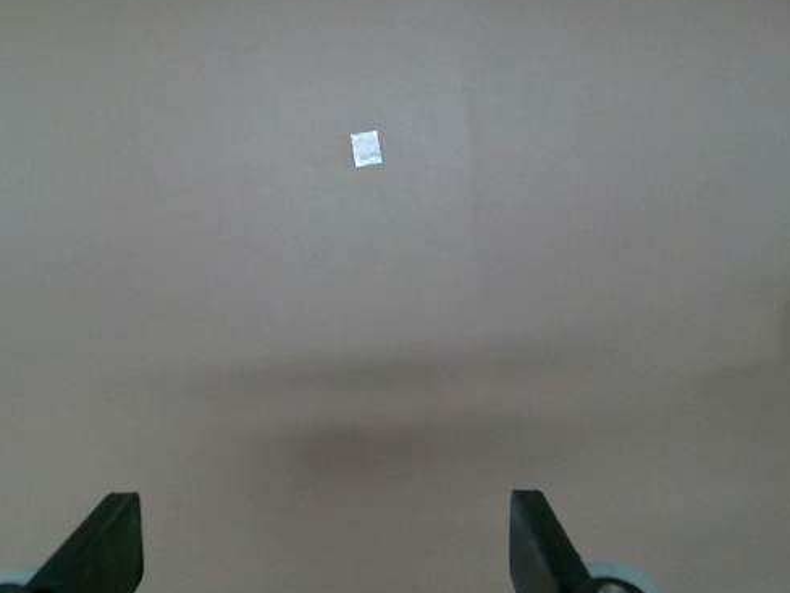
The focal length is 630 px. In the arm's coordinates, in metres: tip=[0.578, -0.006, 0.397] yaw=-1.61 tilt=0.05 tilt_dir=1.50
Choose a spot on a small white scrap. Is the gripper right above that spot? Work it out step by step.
Small white scrap: pixel (367, 147)
Spot straight below the gripper: (376, 298)
Error right in the image ≈ -0.005 m
Error up in the image ≈ 0.135 m
Image right, in the arm's axes = (cos(yaw), sin(yaw)) = (cos(-1.61), sin(-1.61)) = (-0.039, -0.999)
Image up, in the arm's axes = (-sin(yaw), cos(yaw)) = (0.999, -0.039)
Move = error right · image right + error up · image up = -0.005 · (-0.039, -0.999) + 0.135 · (0.999, -0.039) = (0.135, 0.000) m
Goal = tip + move = (0.578, -0.006) + (0.135, 0.000) = (0.713, -0.006) m
Length of the move = √(0.135² + 0.000²) = 0.135 m
Lined up (within 0.02 m)? 0.135 ≥ 0.02, so no
